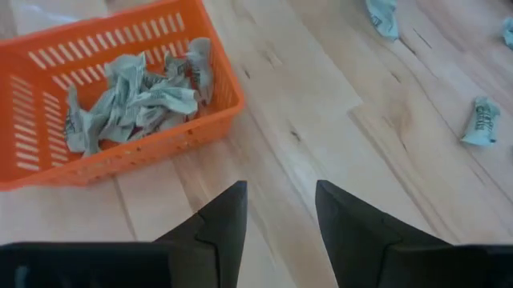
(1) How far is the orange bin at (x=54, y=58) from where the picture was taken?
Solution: 200 mm.
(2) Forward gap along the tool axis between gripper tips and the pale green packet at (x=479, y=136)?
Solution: 108 mm.
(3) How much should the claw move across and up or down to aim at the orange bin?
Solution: Left 168 mm and up 49 mm.
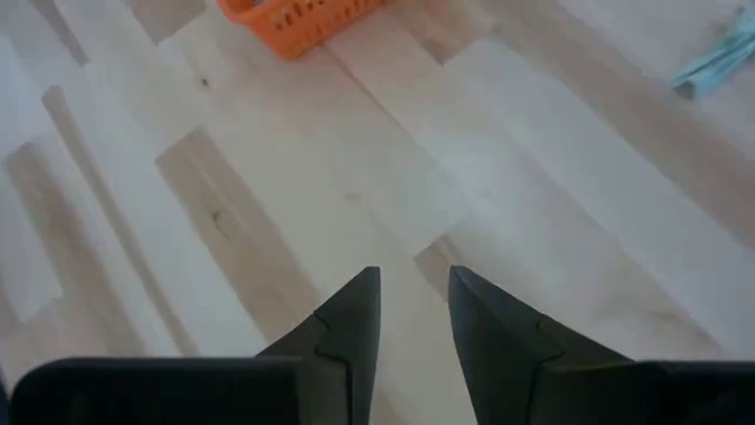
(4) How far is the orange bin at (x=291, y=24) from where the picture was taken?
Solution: 212 mm.
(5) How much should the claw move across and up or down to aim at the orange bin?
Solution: Left 59 mm and up 81 mm.
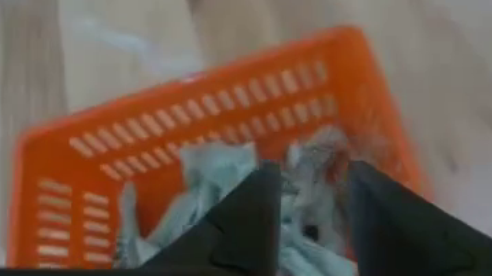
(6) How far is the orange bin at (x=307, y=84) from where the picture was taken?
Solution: 192 mm.
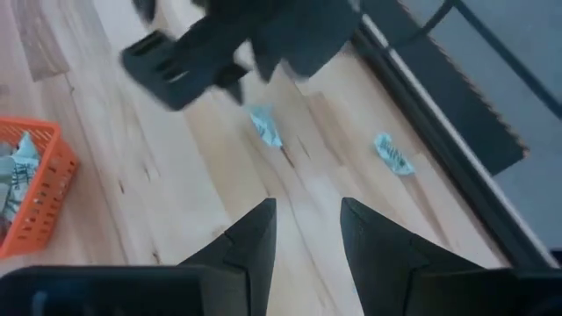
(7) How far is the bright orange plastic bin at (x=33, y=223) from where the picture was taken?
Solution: 226 mm.
